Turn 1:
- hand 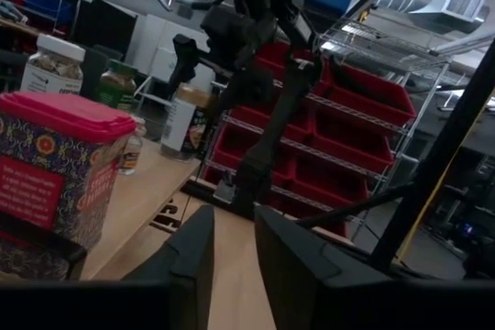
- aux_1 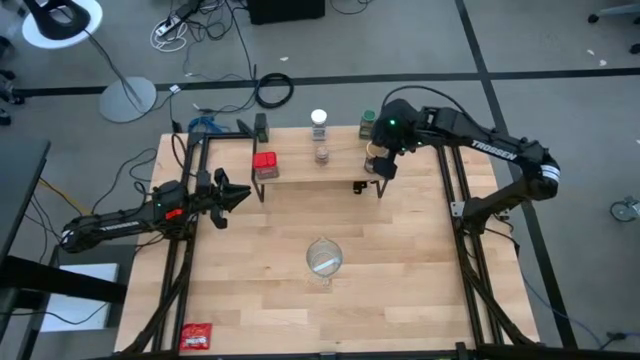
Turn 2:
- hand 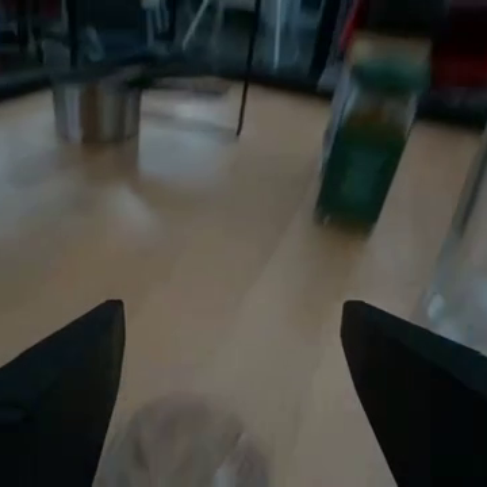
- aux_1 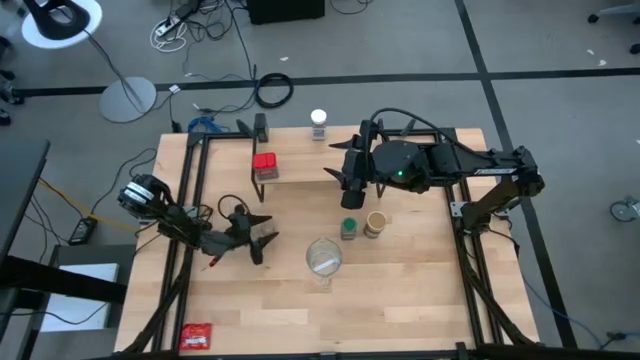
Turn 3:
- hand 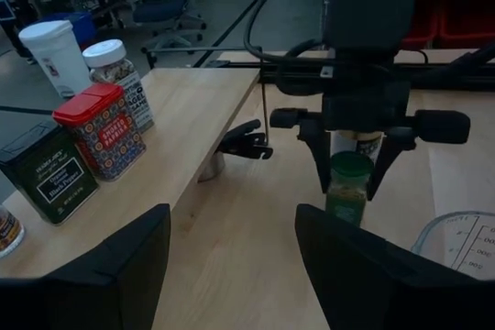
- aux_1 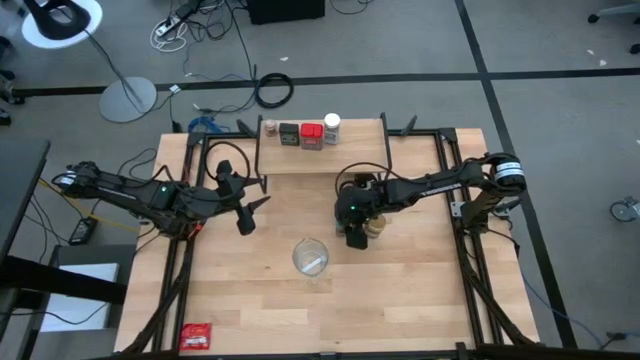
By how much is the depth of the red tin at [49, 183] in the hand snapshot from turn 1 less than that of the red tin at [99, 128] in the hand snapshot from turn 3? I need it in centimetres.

16.0

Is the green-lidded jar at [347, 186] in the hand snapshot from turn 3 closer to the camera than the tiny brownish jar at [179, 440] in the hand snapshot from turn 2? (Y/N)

N.

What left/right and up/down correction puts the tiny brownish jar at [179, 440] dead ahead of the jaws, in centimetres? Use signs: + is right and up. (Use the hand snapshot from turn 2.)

[-1.6, -6.7]

